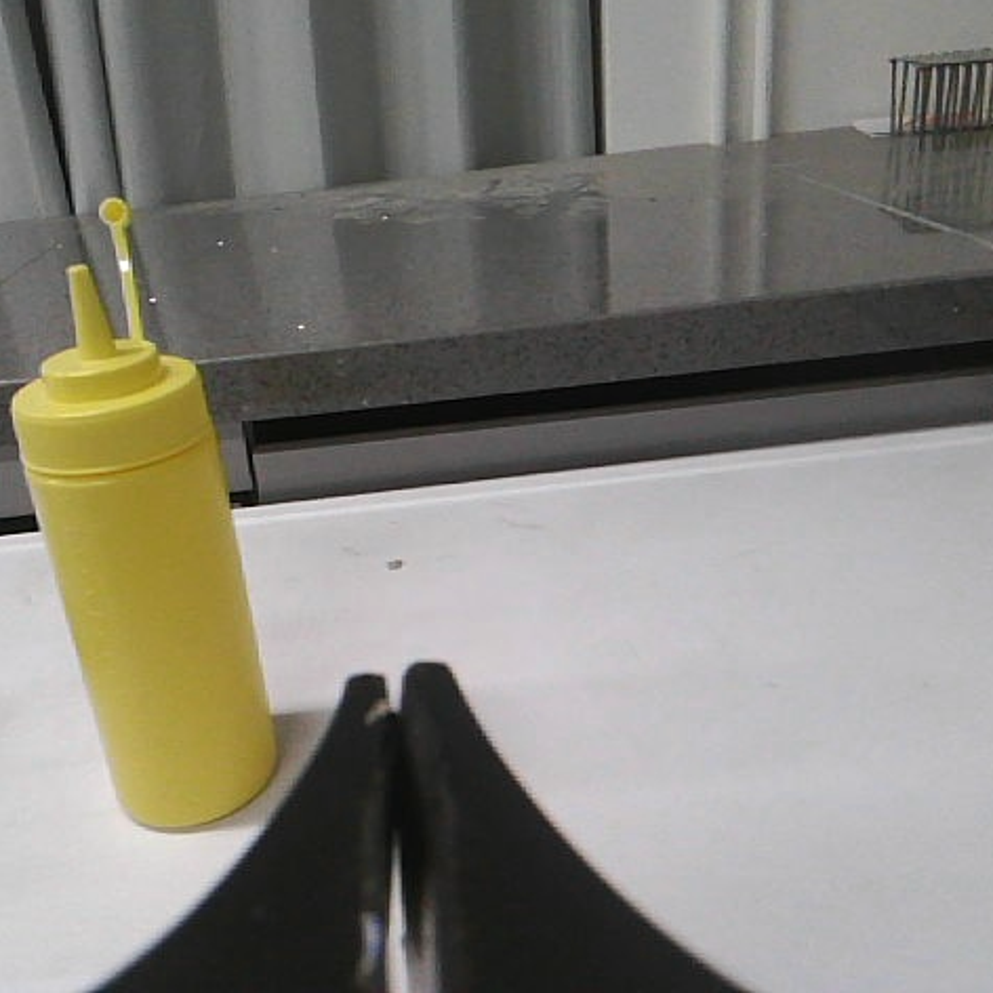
- TCP advance needed to reach the bottle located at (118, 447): 20.0 centimetres
- the bottle left/right of gripper: Left
